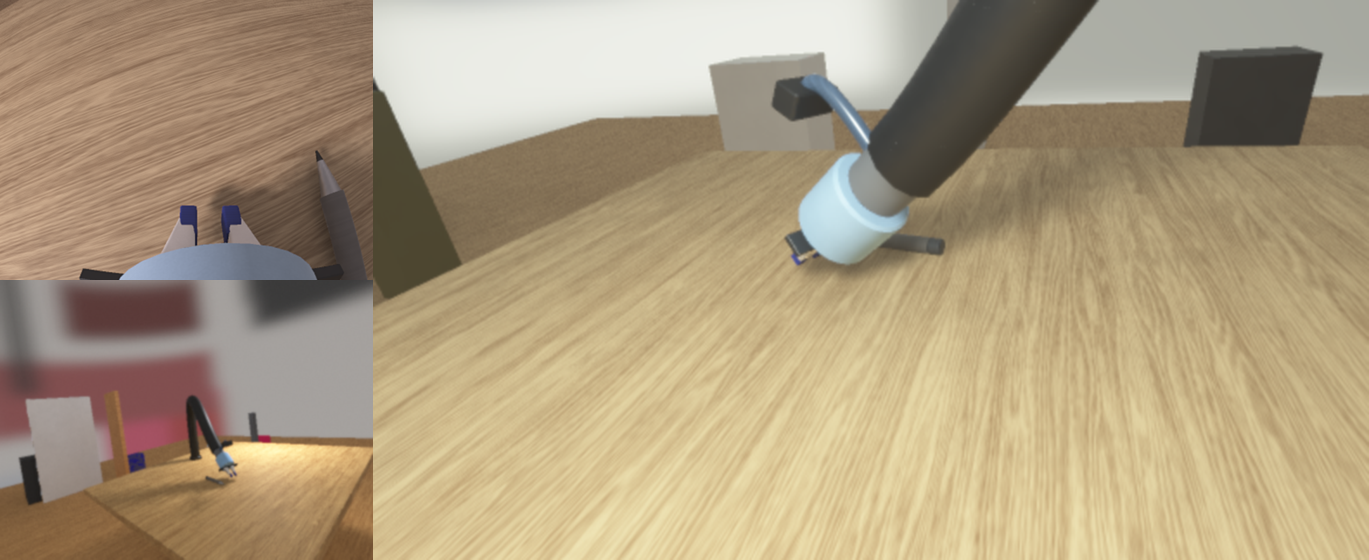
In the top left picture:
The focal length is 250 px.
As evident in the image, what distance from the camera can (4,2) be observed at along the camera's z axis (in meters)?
1.710

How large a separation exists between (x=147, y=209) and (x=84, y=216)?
0.145 feet

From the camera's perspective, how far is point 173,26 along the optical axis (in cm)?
23.1

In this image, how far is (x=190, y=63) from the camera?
0.206 m

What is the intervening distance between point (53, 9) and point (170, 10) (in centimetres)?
17.4

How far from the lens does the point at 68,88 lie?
0.675ft

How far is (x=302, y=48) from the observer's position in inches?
8.16

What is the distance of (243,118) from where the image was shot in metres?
0.178

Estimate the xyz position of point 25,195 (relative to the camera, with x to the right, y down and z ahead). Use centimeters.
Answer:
(-12.5, 4.2, 16.3)

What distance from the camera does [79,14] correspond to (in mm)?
261

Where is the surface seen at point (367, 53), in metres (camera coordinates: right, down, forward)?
(0.188, -0.091, 0.203)

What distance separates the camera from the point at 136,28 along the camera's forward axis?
0.234 metres

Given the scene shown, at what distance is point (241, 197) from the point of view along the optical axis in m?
0.153

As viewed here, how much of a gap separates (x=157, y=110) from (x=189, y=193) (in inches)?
2.66

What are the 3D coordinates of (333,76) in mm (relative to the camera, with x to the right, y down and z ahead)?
(130, -58, 191)
